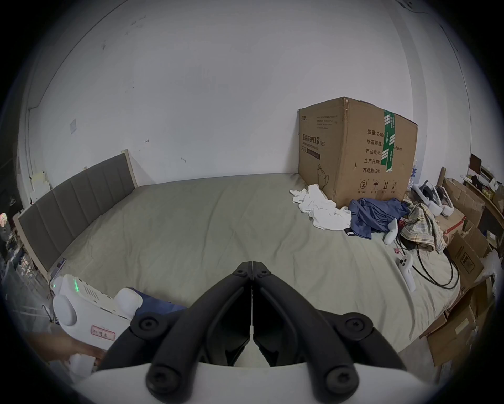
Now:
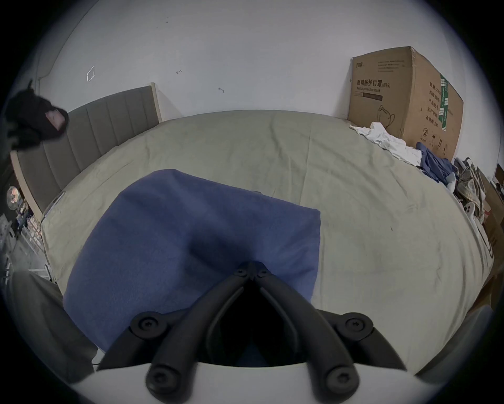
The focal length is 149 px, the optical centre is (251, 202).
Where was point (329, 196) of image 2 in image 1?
hidden
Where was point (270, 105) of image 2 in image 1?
[226, 171]
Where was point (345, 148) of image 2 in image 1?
[259, 239]
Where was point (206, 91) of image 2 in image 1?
[171, 160]
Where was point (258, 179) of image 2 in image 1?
[184, 285]
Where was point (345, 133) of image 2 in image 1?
[276, 209]
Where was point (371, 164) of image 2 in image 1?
[276, 254]
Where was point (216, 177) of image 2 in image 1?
[165, 282]
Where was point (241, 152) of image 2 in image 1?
[181, 258]
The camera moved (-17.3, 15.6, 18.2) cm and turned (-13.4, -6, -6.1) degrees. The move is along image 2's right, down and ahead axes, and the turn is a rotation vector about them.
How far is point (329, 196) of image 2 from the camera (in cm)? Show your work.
In image 1: hidden, so can't triangulate
Depth: about 18.8 cm
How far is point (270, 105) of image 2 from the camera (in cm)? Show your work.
In image 1: (226, 171)
Lens distortion: too large to triangulate
Depth: about 90.7 cm
